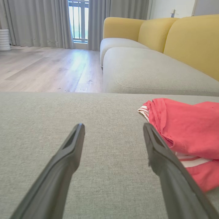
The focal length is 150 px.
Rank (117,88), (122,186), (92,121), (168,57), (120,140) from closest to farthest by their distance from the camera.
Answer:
(122,186) < (120,140) < (92,121) < (117,88) < (168,57)

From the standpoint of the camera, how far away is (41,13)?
3.111m

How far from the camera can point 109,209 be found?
0.472ft

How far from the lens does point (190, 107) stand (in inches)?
9.89

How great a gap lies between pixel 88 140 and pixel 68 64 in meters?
2.114

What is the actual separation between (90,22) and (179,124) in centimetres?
356.4

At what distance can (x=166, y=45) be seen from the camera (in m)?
1.478

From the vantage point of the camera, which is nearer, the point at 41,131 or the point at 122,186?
the point at 122,186

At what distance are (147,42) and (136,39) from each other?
0.597 metres

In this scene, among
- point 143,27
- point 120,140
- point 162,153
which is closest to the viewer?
point 162,153

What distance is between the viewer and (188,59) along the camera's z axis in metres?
1.073

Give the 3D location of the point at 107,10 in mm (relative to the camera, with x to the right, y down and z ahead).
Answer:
(-51, -2052, 3112)

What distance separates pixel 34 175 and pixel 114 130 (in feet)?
0.431

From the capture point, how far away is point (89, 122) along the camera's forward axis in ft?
0.867

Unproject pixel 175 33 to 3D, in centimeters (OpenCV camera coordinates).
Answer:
(57.9, -66.8, 129.7)

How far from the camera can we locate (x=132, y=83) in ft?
1.966

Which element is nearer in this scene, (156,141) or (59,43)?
(156,141)

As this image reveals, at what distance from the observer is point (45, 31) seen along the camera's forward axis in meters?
3.271

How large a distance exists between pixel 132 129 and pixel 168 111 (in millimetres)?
67

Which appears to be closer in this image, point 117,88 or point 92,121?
point 92,121

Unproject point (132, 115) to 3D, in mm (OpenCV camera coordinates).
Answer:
(46, 12, 293)

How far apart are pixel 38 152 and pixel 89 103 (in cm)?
16.0

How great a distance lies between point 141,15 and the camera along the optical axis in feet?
10.442
